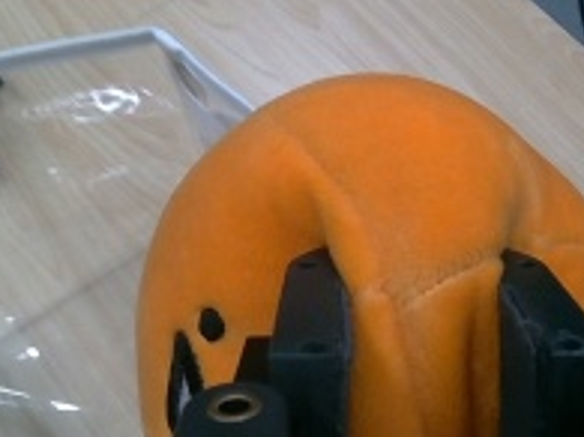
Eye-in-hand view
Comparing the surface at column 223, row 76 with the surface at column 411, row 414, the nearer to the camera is the surface at column 411, row 414.
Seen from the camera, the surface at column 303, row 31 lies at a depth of 575mm.
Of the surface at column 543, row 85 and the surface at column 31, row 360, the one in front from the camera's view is the surface at column 31, row 360.
